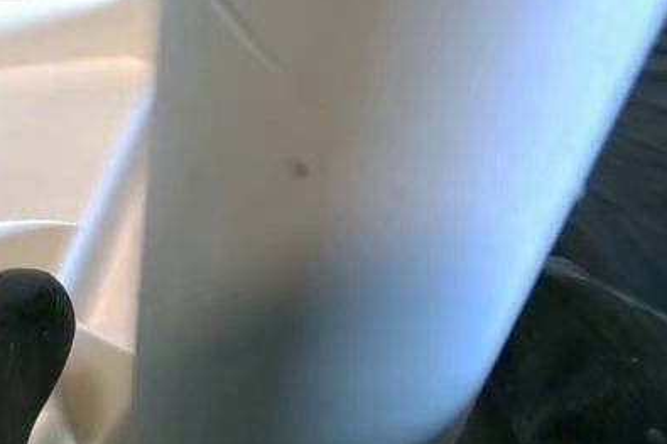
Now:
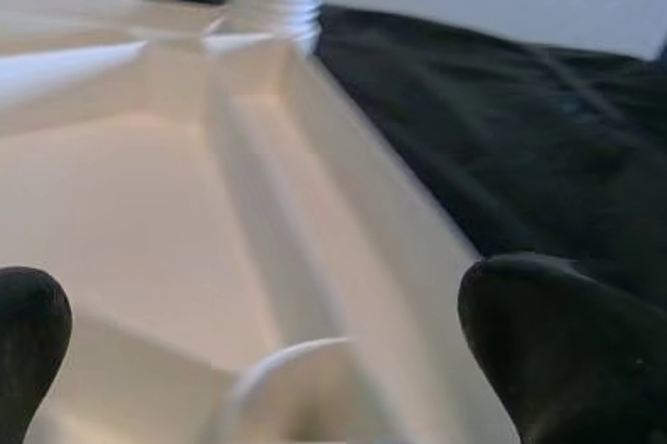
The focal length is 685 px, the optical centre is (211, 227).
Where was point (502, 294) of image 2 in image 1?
on the gripper
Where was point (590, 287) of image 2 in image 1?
on the gripper
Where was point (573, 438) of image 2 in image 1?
on the gripper
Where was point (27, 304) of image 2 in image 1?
on the gripper
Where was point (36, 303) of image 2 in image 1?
on the gripper
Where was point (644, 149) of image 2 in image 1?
out of view
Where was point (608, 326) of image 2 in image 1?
on the gripper
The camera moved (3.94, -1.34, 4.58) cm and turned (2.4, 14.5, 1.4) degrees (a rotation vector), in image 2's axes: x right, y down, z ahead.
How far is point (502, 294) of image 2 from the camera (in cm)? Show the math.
Match in image 1: it moves with the camera, so can't triangulate
Depth: about 9.1 cm
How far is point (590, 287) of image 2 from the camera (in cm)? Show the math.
Match in image 1: it moves with the camera, so can't triangulate
Depth: about 7.8 cm
